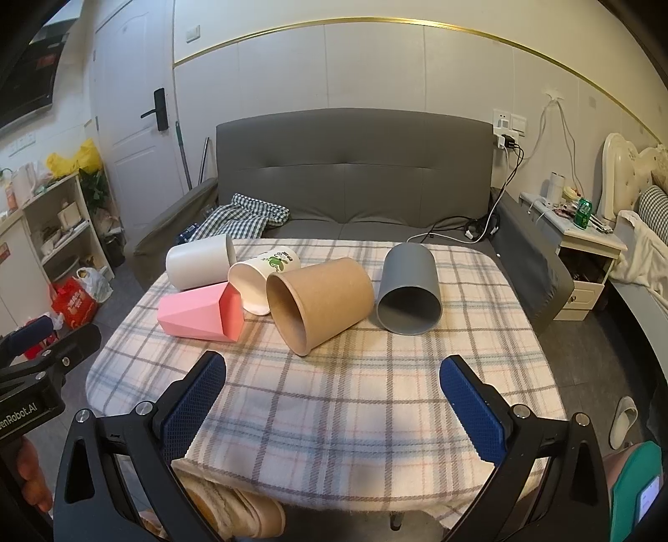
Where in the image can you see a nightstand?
(585,259)

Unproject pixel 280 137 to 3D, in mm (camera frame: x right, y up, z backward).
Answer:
(-212, 564, -893)

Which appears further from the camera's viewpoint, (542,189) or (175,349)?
(542,189)

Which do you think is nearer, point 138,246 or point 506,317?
point 506,317

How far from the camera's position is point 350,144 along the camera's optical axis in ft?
2.83

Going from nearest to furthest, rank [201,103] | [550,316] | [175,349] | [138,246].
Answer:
[175,349] → [550,316] → [138,246] → [201,103]

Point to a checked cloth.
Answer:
(242, 217)

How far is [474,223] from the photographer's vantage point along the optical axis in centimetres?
88.1

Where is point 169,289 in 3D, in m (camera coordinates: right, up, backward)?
(-0.268, -0.016, -0.358)

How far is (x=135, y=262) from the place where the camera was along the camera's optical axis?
687 millimetres

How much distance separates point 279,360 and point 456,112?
1070 mm

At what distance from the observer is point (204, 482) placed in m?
0.16

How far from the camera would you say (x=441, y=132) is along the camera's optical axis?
765 mm

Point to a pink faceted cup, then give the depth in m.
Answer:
(201, 313), 0.244 m

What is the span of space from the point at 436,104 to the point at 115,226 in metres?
2.23

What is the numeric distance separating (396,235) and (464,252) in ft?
1.60

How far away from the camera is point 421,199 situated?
0.90 m

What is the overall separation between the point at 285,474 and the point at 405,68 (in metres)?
1.17

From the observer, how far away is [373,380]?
23.5 cm

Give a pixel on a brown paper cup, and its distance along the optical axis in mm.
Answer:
(320, 298), 227 mm

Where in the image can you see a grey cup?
(409, 288)

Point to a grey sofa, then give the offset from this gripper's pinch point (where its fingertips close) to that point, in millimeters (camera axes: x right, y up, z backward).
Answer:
[355,184], offset (81, 401, -799)

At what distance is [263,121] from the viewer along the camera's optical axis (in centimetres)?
87.0
